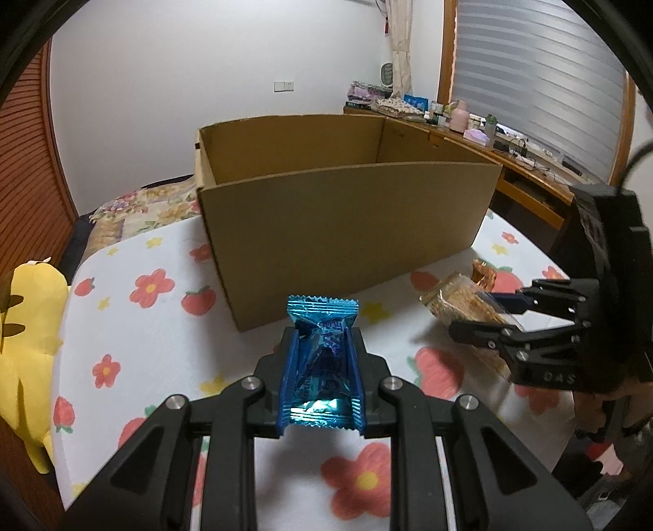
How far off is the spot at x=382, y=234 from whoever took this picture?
18.9 centimetres.
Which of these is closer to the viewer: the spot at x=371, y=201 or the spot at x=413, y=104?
The spot at x=371, y=201.
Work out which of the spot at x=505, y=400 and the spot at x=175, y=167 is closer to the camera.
The spot at x=505, y=400.
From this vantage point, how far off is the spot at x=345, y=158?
38.3 centimetres.
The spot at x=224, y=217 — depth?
12.1 centimetres.
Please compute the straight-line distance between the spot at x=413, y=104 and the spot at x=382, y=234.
205.7 centimetres.
